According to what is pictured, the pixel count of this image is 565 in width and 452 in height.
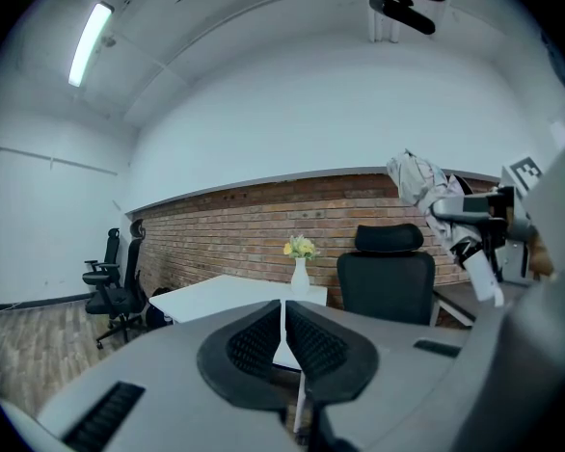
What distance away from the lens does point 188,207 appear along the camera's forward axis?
129.3 cm

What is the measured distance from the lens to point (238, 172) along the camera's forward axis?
3.060 feet

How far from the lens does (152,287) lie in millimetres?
1549

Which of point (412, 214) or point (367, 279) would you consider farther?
point (412, 214)

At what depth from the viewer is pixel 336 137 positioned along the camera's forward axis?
0.729 m

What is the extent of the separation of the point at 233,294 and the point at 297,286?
0.350 m

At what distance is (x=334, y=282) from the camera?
0.824 meters

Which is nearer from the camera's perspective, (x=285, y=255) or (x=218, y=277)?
(x=285, y=255)

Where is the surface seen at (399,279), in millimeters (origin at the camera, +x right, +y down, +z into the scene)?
(561, 251, 564)

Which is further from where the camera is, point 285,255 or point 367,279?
point 285,255

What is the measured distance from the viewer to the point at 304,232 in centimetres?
90.6

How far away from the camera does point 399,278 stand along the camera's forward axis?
565 millimetres

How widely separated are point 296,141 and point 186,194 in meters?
1.010

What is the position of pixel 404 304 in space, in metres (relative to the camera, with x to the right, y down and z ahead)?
(0.576, 0.365, 0.517)

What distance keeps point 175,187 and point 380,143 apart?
164.3cm

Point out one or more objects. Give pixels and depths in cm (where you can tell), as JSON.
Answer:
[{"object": "umbrella", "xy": [419, 186]}, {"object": "black office chair", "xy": [390, 277], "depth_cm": 58.3}]

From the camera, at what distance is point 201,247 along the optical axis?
1195mm

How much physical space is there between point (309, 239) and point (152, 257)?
6.729 feet
